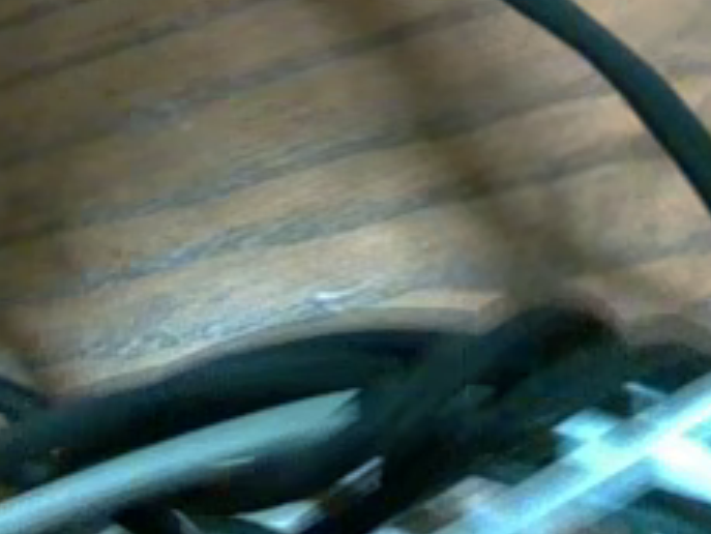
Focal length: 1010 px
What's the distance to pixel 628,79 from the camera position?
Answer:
17.4 cm from the camera.
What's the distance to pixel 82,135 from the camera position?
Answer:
16.0 cm from the camera.
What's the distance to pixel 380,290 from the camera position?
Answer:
17.3 cm from the camera.
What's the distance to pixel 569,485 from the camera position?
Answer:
11.3 cm from the camera.
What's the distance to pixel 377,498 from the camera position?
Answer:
11.0 cm from the camera.
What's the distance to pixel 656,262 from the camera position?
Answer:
18.4 cm from the camera.
